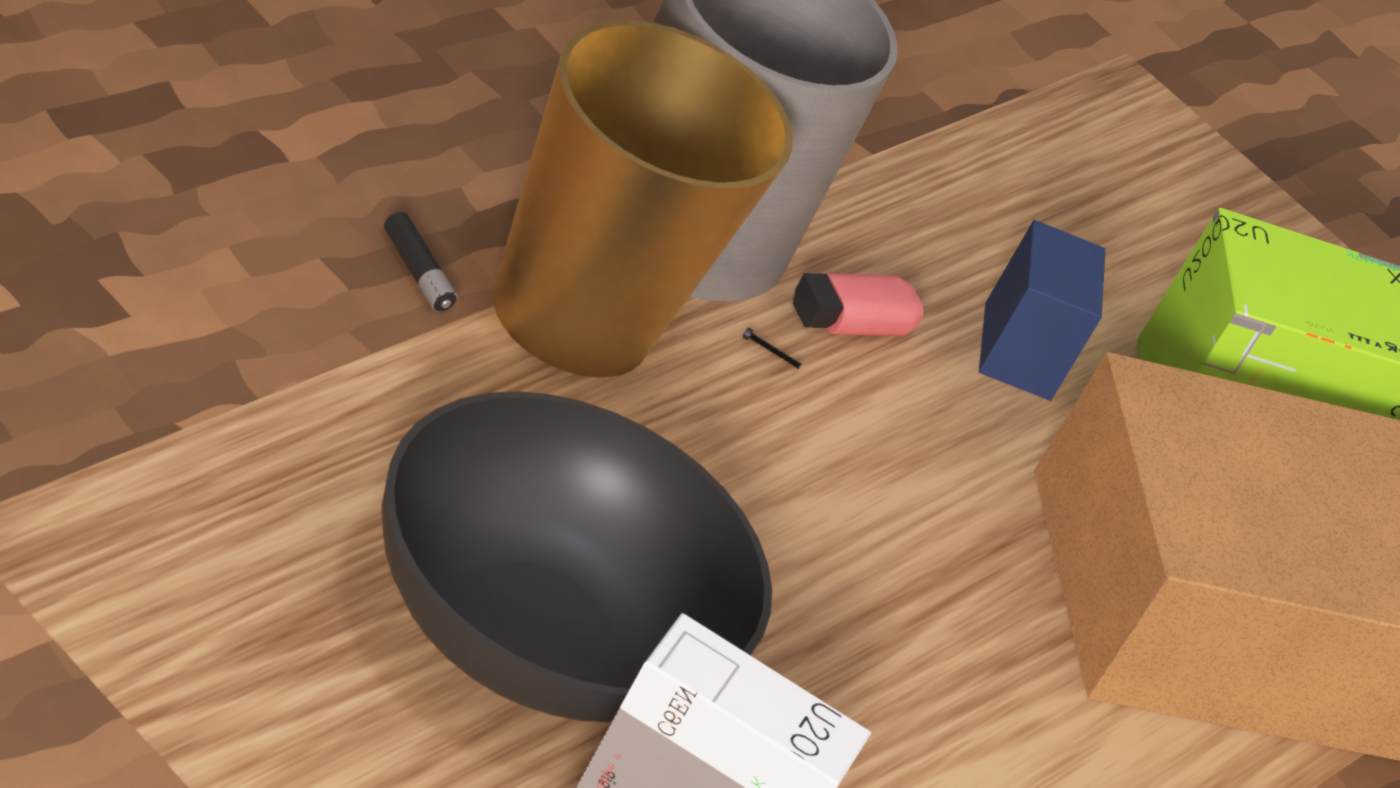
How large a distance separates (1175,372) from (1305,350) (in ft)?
0.229

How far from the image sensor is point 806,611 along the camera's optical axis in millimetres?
1365

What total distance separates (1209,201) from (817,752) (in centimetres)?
55.4

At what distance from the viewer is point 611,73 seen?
140.4cm

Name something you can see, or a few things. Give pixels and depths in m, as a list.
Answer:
- cup (621, 213): 1.351 m
- block (1042, 310): 1.485 m

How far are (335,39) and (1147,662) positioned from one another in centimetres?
41.0

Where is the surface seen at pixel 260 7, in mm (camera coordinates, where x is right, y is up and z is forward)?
(-174, 153, 1503)

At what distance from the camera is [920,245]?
1556 mm

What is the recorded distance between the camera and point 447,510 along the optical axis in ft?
4.304

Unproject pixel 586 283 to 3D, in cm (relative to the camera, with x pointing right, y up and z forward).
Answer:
(-4.1, 4.0, 137.8)

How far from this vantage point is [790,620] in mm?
1359

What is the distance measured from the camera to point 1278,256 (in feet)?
4.949

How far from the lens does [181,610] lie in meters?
1.247

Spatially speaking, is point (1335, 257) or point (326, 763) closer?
point (326, 763)

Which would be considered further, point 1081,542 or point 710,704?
point 1081,542

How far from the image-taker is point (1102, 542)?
4.607 feet

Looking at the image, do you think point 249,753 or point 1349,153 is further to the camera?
point 1349,153

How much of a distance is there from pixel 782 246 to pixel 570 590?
8.34 inches
